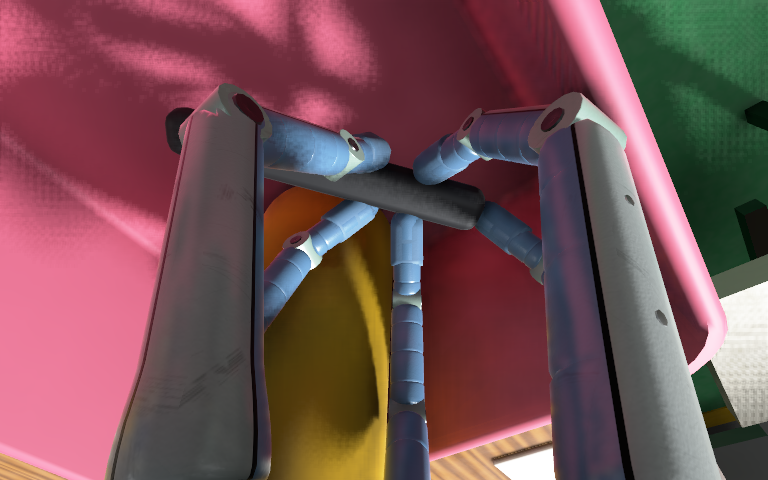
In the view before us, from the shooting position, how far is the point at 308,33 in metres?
0.208

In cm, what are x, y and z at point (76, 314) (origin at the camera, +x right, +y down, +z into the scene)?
(-19.4, 4.7, 23.5)

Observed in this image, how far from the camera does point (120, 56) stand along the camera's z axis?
21.9 cm

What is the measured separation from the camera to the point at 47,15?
0.685 feet

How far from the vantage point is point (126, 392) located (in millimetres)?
236

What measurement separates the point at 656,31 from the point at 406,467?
110.4cm

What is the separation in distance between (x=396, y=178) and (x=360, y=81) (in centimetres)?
9.6

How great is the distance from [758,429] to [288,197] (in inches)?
81.64

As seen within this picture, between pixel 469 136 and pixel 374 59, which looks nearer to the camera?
pixel 469 136

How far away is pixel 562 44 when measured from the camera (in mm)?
76

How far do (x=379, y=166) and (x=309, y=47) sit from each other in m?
0.108

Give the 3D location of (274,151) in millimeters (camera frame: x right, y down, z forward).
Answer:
(-26, -21, 87)

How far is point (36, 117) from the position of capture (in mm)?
243

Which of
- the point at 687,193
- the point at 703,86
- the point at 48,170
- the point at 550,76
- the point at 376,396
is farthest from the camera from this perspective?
the point at 687,193

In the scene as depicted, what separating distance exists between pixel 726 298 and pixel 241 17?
33.79 inches

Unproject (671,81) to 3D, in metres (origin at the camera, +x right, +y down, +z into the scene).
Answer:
(0.701, -0.387, 0.909)

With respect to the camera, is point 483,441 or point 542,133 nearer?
point 542,133

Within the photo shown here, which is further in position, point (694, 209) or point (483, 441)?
point (694, 209)

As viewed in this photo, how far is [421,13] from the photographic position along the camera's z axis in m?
0.200

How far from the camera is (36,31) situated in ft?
0.701

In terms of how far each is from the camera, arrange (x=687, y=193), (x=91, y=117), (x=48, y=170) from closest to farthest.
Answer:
(x=91, y=117) < (x=48, y=170) < (x=687, y=193)

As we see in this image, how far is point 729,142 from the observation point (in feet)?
3.237

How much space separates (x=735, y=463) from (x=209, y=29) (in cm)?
229.7
